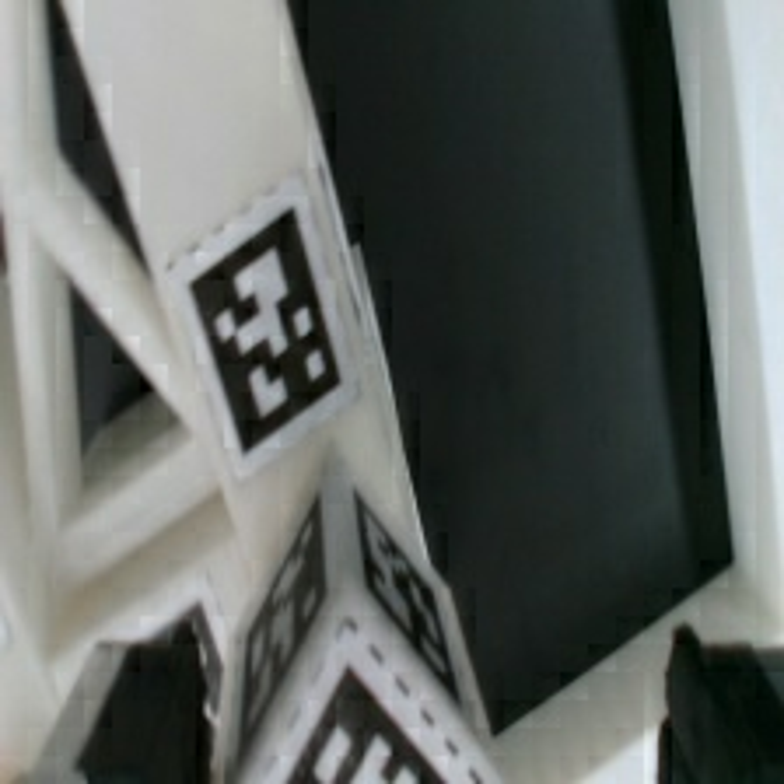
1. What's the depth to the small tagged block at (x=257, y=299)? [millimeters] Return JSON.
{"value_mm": 102}
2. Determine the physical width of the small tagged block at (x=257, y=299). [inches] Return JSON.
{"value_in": 1}
